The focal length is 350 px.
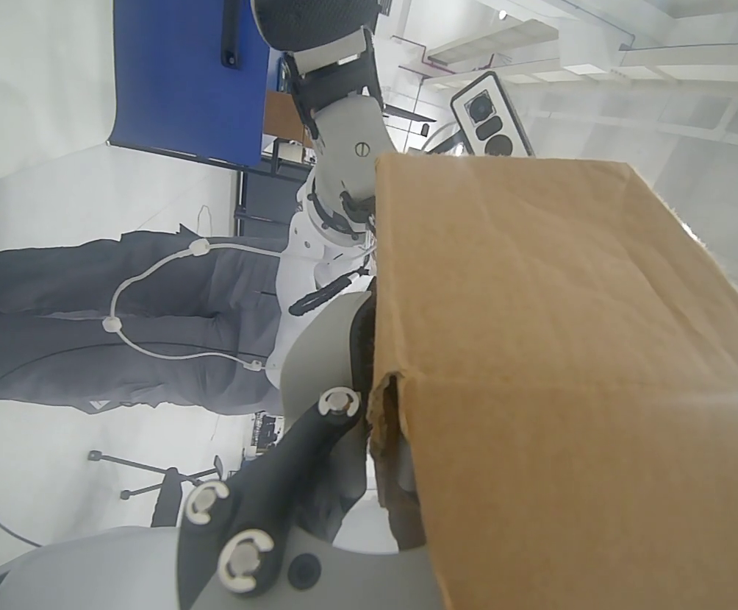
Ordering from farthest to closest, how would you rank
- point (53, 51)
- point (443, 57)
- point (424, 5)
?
point (443, 57)
point (424, 5)
point (53, 51)

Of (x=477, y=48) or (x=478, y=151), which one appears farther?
(x=477, y=48)

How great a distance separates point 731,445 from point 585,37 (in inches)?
269.64

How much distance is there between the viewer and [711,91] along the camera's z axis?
3828 millimetres

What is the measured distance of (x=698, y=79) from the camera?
395.6cm

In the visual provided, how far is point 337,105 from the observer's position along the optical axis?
204mm

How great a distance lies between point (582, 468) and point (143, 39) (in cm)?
65.2

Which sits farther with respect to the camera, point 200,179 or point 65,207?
point 200,179

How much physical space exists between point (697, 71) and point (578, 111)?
6.322 ft

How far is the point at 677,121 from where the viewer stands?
13.775ft

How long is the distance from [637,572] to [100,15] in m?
0.617

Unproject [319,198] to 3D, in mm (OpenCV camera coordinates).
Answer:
(-38, -81, 276)

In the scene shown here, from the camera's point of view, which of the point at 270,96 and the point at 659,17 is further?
the point at 659,17

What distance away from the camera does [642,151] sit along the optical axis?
15.180 feet

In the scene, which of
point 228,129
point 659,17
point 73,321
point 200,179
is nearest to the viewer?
point 228,129

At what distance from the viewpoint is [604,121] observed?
5.135m

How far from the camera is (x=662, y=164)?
14.461 feet

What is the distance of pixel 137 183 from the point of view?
6.498ft

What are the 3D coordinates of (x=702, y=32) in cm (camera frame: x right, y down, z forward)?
(400.5, -331.1, 382.9)

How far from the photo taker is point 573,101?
5.693 m

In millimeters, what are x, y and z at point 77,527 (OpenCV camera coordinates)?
(-1395, 1052, 1569)

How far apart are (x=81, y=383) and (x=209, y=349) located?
22.9 cm
